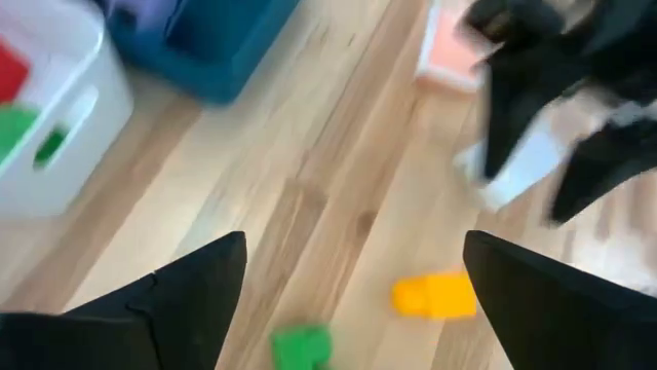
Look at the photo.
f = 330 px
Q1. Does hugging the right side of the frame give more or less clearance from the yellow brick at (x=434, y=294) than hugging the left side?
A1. less

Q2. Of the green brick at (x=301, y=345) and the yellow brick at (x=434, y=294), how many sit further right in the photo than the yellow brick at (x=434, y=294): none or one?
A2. none

